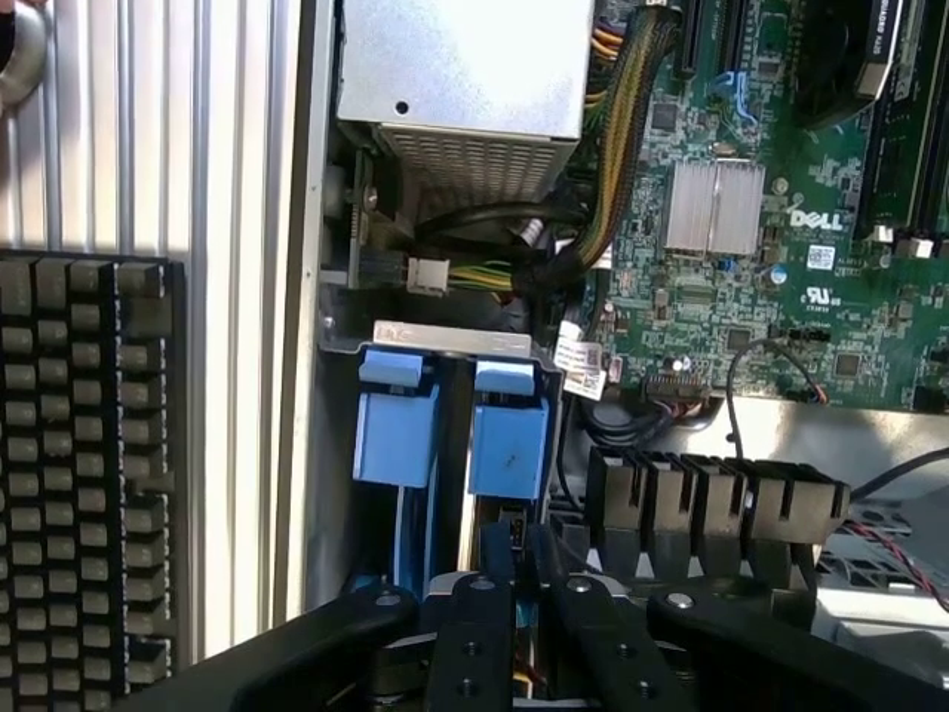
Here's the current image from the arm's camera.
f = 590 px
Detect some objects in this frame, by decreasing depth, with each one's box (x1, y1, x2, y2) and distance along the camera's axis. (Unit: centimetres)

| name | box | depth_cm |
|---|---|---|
| black keyboard | [0, 252, 188, 711] | 30.9 |
| green motherboard | [598, 0, 949, 412] | 29.9 |
| silver heat sink | [664, 160, 765, 255] | 28.5 |
| black cooling fan | [795, 0, 903, 129] | 22.9 |
| silver heat sink | [337, 0, 593, 218] | 14.8 |

